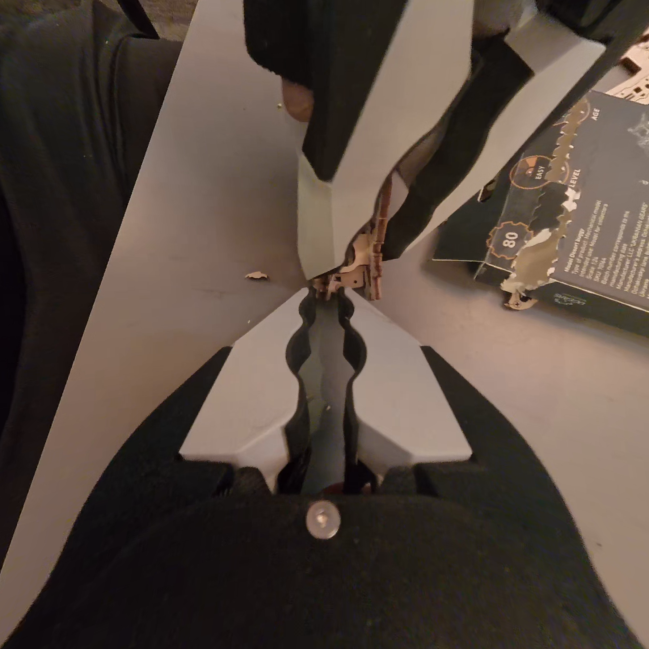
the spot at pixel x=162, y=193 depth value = 176 mm
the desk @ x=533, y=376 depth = 143 mm
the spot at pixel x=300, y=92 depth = 88 mm
